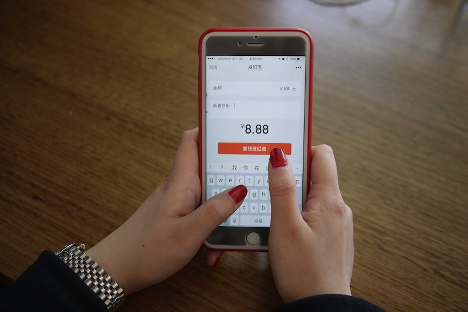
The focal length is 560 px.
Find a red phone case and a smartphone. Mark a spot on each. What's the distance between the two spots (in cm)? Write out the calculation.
Red phone case: pixel (203, 94), depth ≈ 40.0 cm
Smartphone: pixel (252, 122), depth ≈ 40.1 cm
Offset across the image ≈ 4.1 cm
Depth offset = 40.1 − 40.0 = 0.1 cm
Distance = √(offset across the image² + depth offset²) = √(4.1² + 0.1²) = 4.1 cm
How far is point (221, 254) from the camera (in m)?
0.400
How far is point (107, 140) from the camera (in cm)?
44.3
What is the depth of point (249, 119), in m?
0.401
